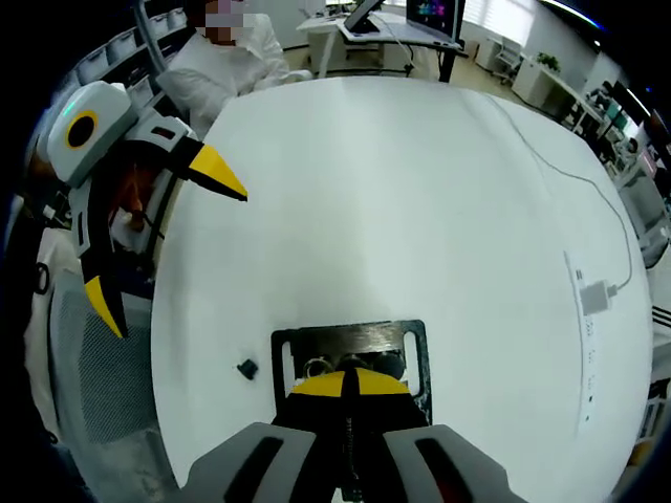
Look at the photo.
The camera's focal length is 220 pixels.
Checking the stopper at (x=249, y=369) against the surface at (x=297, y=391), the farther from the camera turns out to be the stopper at (x=249, y=369).
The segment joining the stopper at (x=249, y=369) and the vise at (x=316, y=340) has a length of 8 cm.
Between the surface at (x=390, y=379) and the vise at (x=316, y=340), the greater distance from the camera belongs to the vise at (x=316, y=340).
